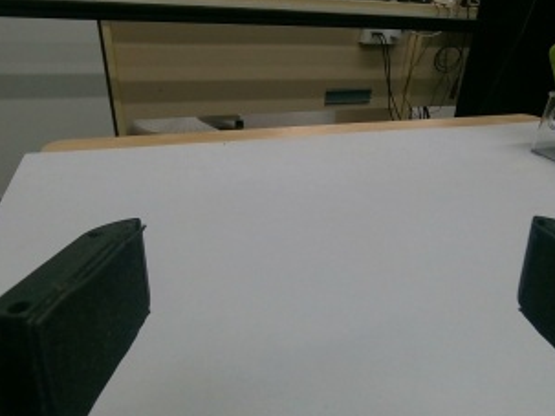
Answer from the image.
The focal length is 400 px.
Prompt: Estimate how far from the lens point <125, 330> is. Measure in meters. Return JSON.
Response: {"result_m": 0.081}

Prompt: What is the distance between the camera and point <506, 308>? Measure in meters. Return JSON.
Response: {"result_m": 0.237}

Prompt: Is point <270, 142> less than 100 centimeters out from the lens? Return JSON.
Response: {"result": true}

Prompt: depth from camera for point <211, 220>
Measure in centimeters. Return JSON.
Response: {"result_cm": 30.9}

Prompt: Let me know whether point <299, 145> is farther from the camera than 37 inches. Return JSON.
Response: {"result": false}

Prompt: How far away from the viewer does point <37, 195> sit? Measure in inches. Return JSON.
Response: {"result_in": 13.0}

